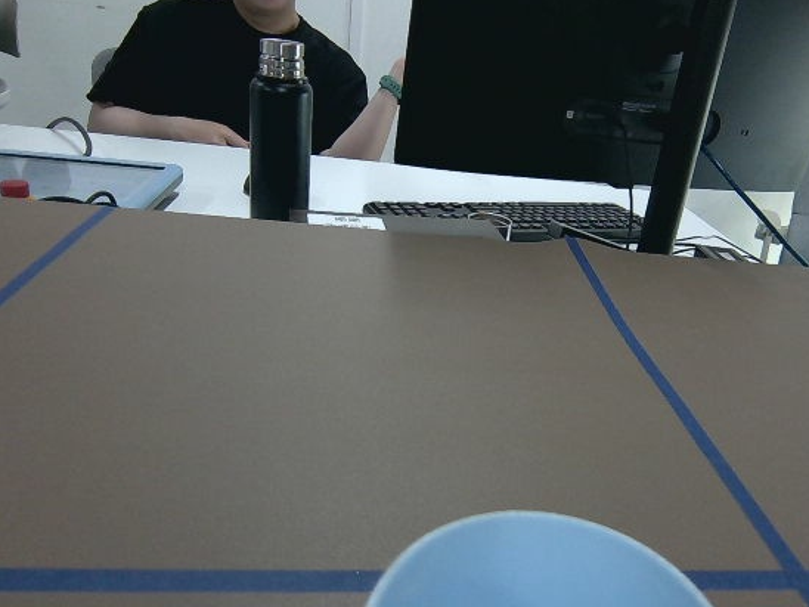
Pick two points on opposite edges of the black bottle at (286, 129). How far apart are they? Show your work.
True size ≈ 6.8 cm
Edge pixels: (250, 129), (310, 129)
Apparent size = 310 - 250 = 60 px
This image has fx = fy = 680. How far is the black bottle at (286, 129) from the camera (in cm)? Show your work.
Distance from the camera = focal length × true size / apparent size = 680 × 6.8 / 60 = 77.1 cm
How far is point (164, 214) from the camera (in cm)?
56.7
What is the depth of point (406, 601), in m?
0.196
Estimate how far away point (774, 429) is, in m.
0.392
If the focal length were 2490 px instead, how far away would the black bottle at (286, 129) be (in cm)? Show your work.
Distance from the camera = focal length × true size / apparent size = 2490 × 6.8 / 60 = 282.2 cm
